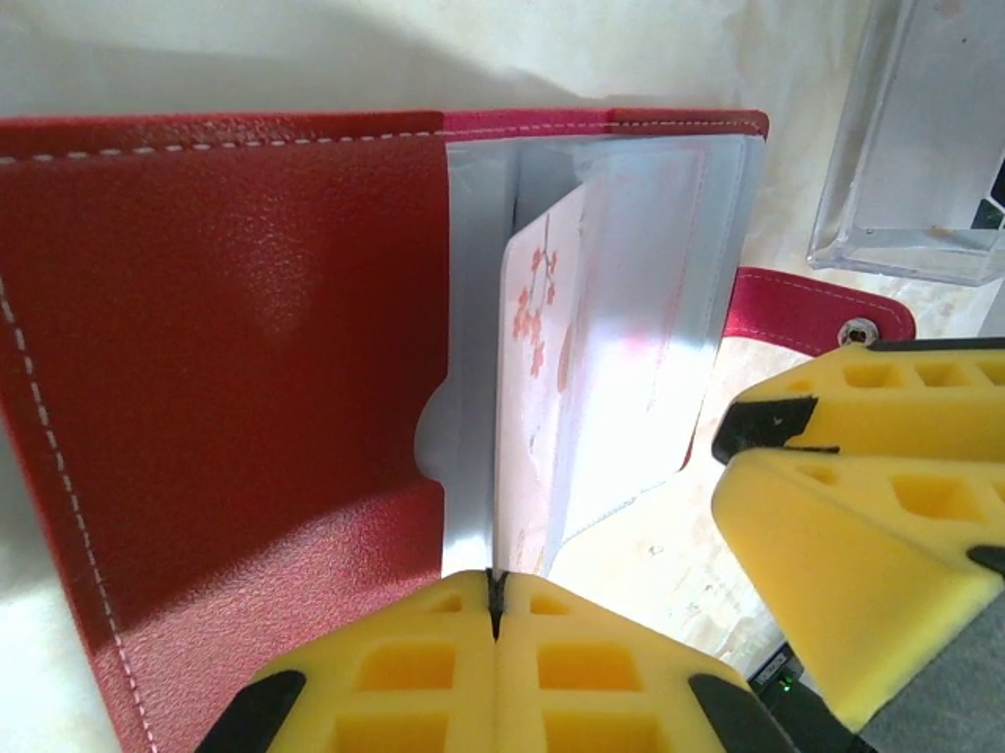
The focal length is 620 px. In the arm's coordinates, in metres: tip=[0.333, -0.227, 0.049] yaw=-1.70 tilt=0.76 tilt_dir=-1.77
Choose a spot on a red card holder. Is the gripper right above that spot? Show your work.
Red card holder: pixel (225, 283)
Spot straight below the gripper: (392, 518)
Gap right in the picture ≈ -0.020 m
Gap up in the picture ≈ 0.049 m
Picture right, in the arm's axes = (cos(yaw), sin(yaw)) = (cos(-1.70), sin(-1.70)) = (-0.129, -0.992)
Picture up, in the arm's axes = (-sin(yaw), cos(yaw)) = (0.992, -0.129)
Move = gap right * picture right + gap up * picture up = -0.020 * (-0.129, -0.992) + 0.049 * (0.992, -0.129) = (0.051, 0.014) m
Target = tip + move = (0.333, -0.227) + (0.051, 0.014) = (0.384, -0.213) m
Length of the move = sqrt(0.051^2 + 0.014^2) = 0.053 m
Lined up (within 0.02 m)? 0.053 >= 0.02, so no
